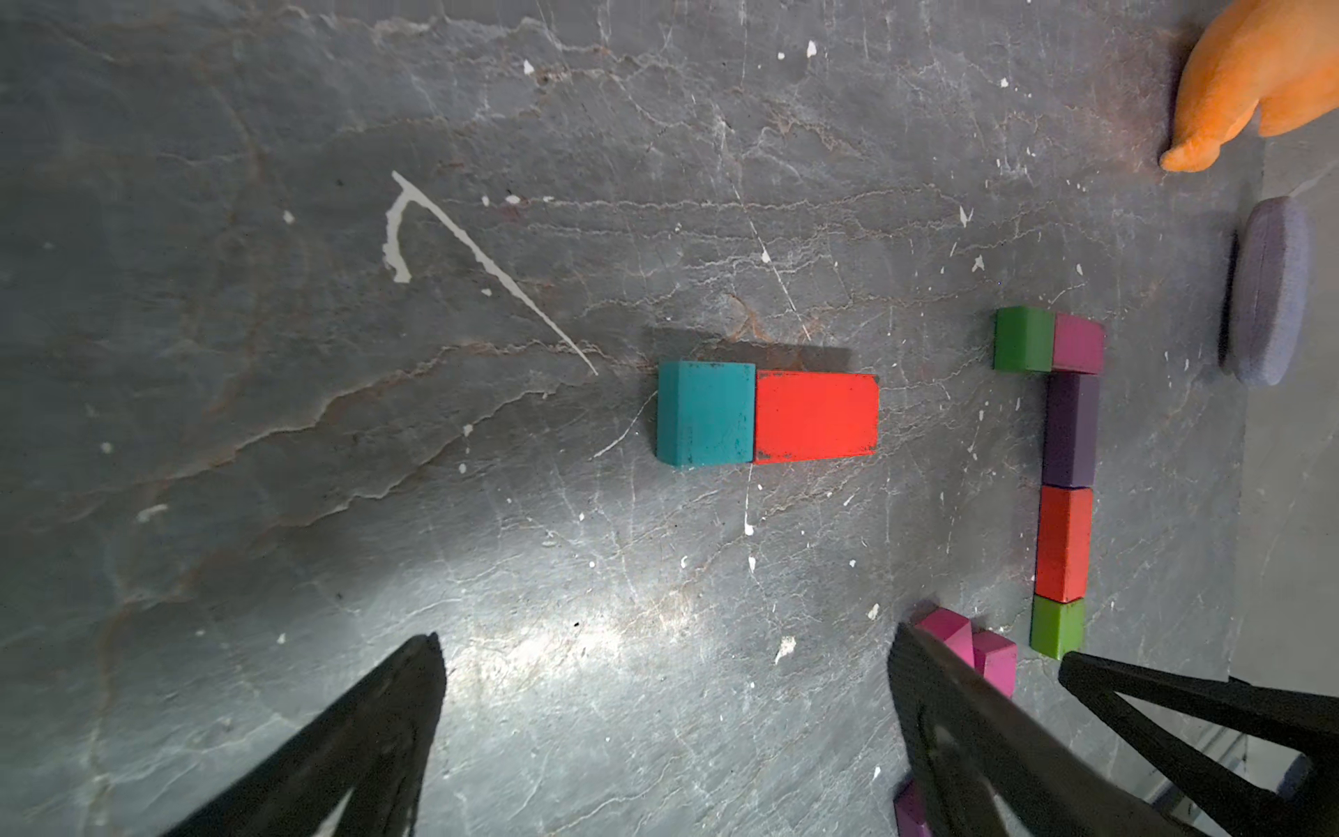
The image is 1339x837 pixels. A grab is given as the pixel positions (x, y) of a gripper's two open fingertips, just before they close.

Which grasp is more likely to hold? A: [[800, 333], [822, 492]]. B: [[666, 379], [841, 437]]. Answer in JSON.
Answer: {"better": "A", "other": "too_narrow"}

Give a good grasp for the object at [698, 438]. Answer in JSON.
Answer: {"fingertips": [[762, 490], [770, 340]]}

